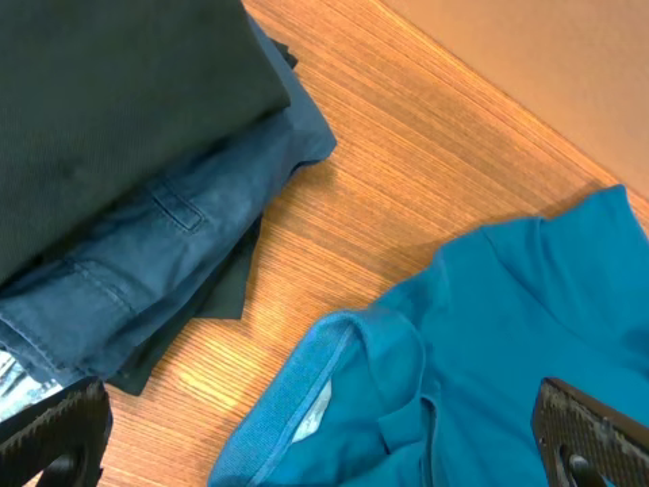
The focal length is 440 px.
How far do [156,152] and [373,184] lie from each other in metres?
0.20

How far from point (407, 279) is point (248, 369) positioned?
0.474 ft

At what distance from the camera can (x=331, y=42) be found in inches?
15.31

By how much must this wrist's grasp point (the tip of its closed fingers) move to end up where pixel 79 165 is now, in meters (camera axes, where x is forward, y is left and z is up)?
(0.100, 0.109, 0.069)

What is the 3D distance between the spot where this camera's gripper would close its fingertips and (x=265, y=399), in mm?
217

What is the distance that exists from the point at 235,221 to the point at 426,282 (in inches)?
6.87

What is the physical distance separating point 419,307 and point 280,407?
13.4cm

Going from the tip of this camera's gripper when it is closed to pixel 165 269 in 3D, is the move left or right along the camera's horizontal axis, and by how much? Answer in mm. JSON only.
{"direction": "left", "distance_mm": 84}

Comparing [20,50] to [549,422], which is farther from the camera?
[20,50]

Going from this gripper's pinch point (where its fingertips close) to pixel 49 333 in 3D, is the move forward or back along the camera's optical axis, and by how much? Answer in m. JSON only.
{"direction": "forward", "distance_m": 0.097}

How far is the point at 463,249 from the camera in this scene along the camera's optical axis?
38.1cm

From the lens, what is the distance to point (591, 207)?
437 millimetres

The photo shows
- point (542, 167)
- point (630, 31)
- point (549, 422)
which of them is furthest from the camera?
point (542, 167)

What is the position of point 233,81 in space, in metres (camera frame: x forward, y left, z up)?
(0.229, 0.048, 0.084)

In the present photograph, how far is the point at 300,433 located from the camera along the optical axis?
30.4cm

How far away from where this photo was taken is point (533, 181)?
0.43m

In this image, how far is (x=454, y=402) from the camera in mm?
352

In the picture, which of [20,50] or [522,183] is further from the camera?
[522,183]

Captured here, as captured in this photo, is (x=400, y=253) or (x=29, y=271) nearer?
(x=29, y=271)

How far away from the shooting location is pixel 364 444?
0.32 m

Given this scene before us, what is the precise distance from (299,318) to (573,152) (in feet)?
1.14

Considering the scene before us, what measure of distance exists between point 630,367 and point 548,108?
26.6 cm

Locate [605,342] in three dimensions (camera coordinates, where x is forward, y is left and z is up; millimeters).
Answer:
(417, -270, -96)

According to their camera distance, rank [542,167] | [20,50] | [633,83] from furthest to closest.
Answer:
[542,167]
[633,83]
[20,50]

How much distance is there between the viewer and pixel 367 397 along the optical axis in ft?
1.05

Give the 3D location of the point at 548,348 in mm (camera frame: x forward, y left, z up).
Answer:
(397, -204, -96)

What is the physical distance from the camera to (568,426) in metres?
0.08
